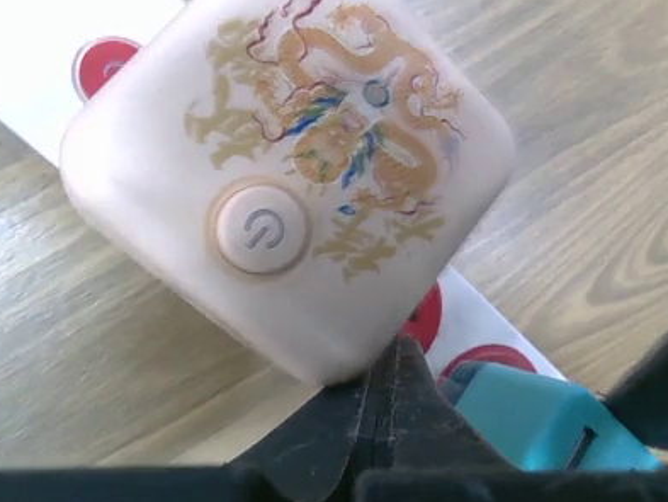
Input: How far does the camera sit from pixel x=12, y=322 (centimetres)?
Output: Around 17.3 cm.
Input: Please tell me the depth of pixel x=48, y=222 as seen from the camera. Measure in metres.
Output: Around 0.174 m.
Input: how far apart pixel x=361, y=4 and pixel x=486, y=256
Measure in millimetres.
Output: Around 121 mm.
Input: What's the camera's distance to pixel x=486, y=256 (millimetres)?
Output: Around 211 mm.
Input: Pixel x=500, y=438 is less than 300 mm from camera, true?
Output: Yes.
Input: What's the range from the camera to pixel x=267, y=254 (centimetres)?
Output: Around 10.1 cm.
